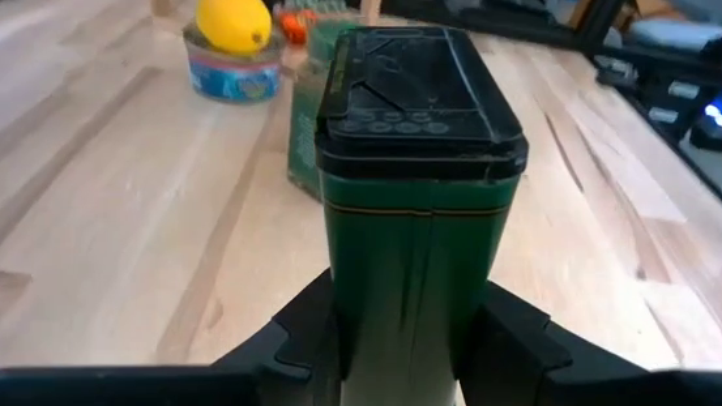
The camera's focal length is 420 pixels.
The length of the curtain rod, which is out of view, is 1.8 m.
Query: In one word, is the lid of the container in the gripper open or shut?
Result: Shut
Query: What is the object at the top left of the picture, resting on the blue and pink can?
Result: A yellow lemon-like object
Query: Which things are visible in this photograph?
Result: The photograph shows a green container with a black lid held by a black gripper, another green container, a yellow lemon-like object, a blue and pink can, an orange item and a wooden tabletop.
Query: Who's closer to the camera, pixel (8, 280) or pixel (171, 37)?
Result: pixel (8, 280)
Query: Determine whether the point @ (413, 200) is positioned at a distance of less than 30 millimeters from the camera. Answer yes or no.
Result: no
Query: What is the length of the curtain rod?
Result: The curtain rod is 1.8 m long.
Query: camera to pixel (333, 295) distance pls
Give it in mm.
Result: 83 millimeters
